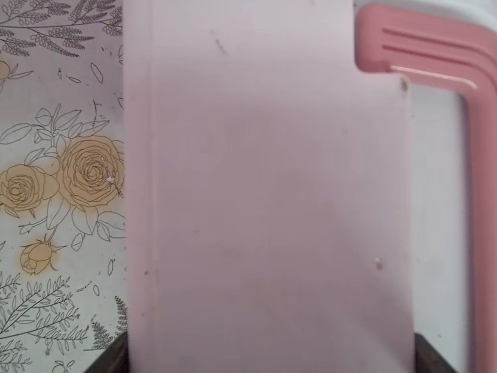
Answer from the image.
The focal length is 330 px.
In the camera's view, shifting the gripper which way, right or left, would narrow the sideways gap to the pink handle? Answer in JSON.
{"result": "right"}
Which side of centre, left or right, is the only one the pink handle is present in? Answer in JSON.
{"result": "right"}
